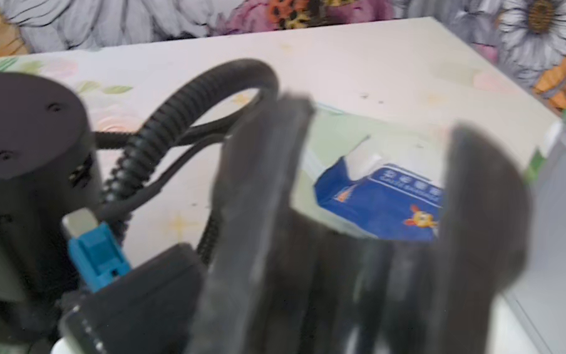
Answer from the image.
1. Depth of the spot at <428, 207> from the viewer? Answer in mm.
It's 307 millimetres away.
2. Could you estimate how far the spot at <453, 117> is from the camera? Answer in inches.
18.4 inches.
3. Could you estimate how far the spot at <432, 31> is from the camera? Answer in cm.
Around 62.7 centimetres.
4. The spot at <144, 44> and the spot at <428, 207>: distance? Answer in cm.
41.3 centimetres or so.
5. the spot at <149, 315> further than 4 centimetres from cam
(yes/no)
Yes.
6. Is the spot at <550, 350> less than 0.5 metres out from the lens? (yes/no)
Yes.
